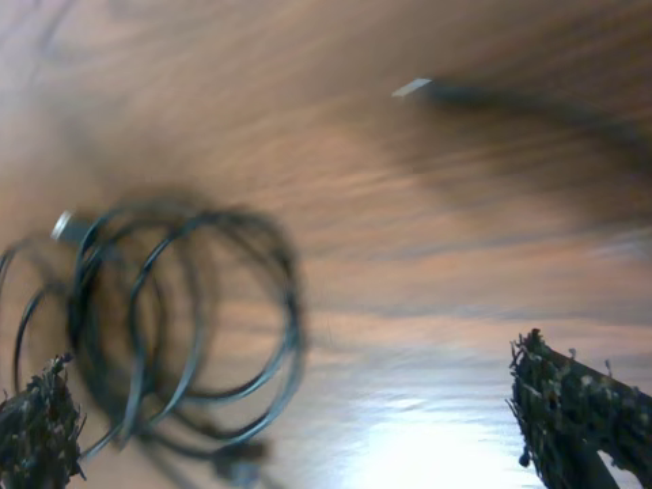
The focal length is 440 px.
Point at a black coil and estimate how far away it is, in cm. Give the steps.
Pixel: (136, 219)
Edge pixels: (143, 442), (182, 201)
Size in the image = sqrt((182 - 143)^2 + (442 - 201)^2) = 244 px
True size ≈ 15.1 cm
Depth = focal length * true size / size in the image = 440 * 15.1 / 244 = 27.2 cm
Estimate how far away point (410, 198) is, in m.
0.195
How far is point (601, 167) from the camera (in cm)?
15.9
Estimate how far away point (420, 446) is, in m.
0.186
